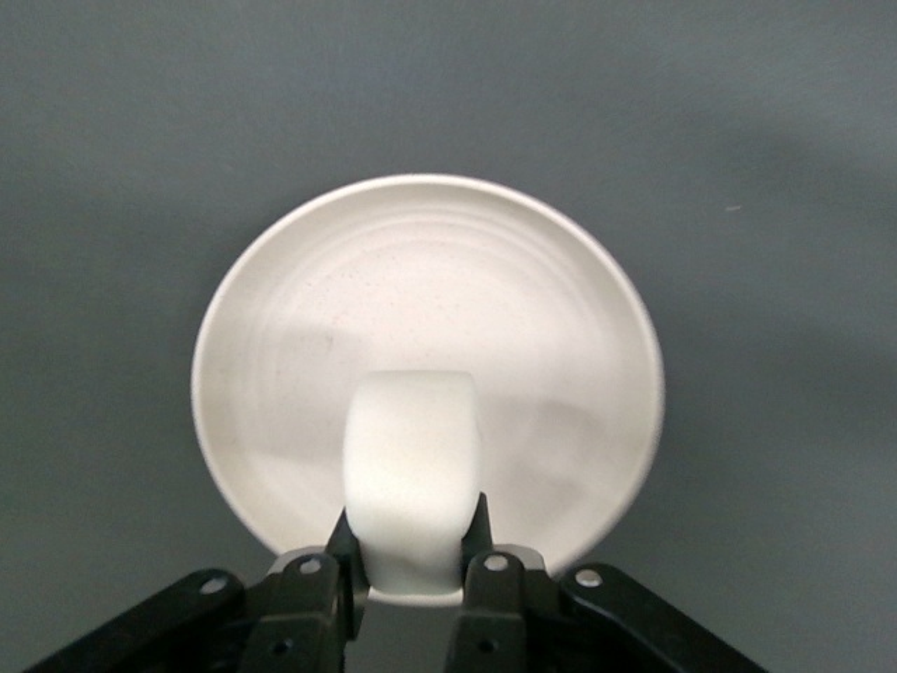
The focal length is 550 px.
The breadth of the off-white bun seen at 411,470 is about 0.033 m.
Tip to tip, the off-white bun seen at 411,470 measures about 0.058 m.
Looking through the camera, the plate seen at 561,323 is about 0.243 m away.
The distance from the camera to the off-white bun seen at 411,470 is 0.129 m.
